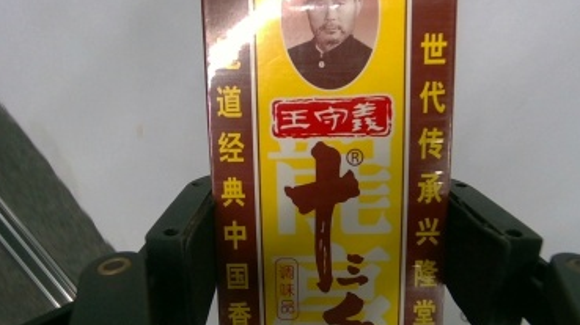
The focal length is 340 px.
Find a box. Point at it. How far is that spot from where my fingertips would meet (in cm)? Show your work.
Where the fingertips would meet: pixel (320, 198), depth ≈ 11.2 cm
Box: pixel (329, 60), depth ≈ 7.0 cm
Ahead = object depth − fingertip depth = 7.0 − 11.2 = -4.2 cm
Right of the fingertips ≈ -0.2 cm
Down from the fingertips ≈ -3.1 cm
Distance = √(ahead² + right² + down²) = √((-4.2)² + (-0.2)² + (-3.1)²) = 5.2 cm
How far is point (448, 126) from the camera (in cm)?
7.2
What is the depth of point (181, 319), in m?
0.064
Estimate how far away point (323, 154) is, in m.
0.073
